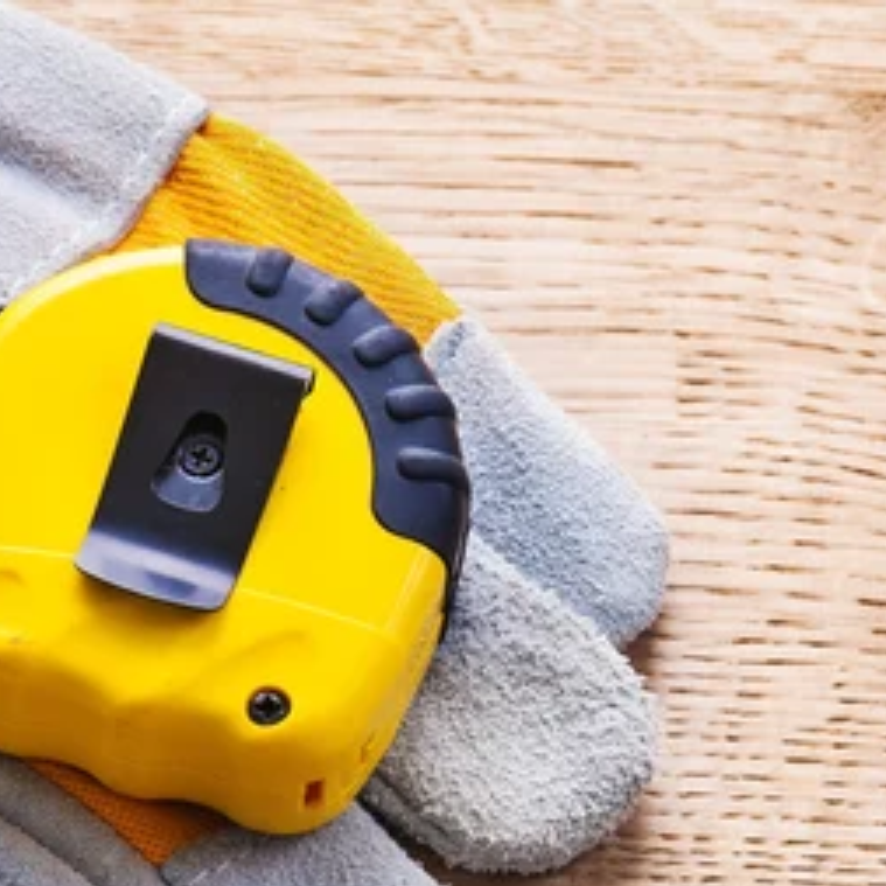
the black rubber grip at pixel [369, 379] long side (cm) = 4.9
